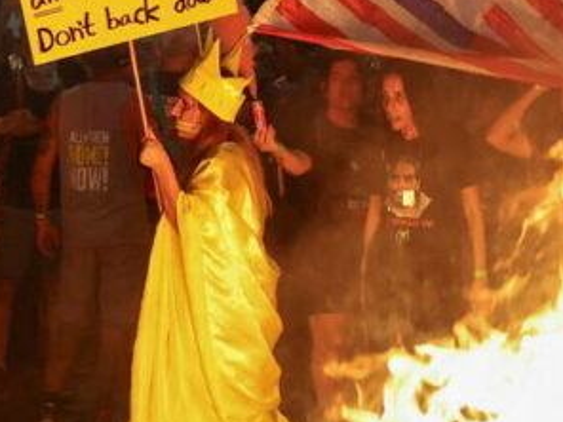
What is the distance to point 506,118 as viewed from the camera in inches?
325

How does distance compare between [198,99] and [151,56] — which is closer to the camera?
[198,99]

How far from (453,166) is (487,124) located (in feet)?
1.49

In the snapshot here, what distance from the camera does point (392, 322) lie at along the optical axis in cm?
790

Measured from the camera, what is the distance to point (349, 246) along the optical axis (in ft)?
26.2

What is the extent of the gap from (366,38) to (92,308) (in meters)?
2.85

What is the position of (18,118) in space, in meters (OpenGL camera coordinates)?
(-1.51, 0.53, -9.46)

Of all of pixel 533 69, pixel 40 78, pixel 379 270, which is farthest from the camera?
pixel 40 78

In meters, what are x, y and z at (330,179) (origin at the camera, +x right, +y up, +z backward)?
(0.23, 0.15, -7.99)

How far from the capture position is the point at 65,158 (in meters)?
8.53

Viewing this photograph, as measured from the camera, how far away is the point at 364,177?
26.1ft

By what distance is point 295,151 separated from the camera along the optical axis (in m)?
7.95

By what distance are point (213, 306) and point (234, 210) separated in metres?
0.39

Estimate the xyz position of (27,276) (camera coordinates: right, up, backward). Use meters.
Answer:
(-1.60, -0.41, -10.39)

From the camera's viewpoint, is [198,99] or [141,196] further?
[141,196]

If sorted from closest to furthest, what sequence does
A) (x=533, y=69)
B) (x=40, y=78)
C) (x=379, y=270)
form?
(x=533, y=69), (x=379, y=270), (x=40, y=78)

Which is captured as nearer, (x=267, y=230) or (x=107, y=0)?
(x=107, y=0)

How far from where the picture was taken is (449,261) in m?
7.95

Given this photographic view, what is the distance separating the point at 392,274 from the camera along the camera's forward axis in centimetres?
791

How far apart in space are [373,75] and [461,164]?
0.75 meters

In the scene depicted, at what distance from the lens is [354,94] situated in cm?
800

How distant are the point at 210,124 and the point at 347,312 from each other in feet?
5.79

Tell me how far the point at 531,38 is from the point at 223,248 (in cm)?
142
